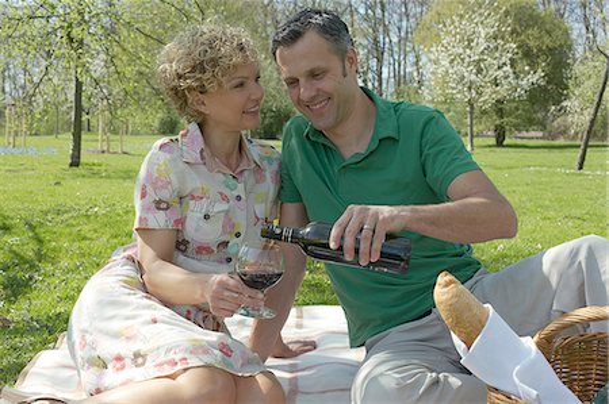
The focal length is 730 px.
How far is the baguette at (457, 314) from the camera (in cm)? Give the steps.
Edge pixels: (434, 286), (482, 330)
Actual span ≈ 16.6 cm
Span in pixels = √((482 - 434)² + (330 - 286)²) = 65 px
Depth = focal length × actual span / span in pixels = 730 × 16.6 / 65 = 186.4 cm
